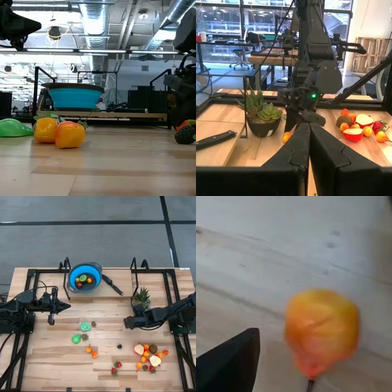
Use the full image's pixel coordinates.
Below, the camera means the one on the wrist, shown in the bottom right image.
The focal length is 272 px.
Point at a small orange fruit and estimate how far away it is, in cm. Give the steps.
Pixel: (322, 331)
Endpoints: (291, 351), (355, 351)
Span in pixels = 355 - 291 = 64 px
Real span ~ 2.4 cm
Distance from the camera = focal length * real span / span in pixels = 272 * 2.4 / 64 = 10.2 cm
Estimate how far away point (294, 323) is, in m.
0.100
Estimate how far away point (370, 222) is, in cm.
12.6
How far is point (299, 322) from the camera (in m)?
0.099
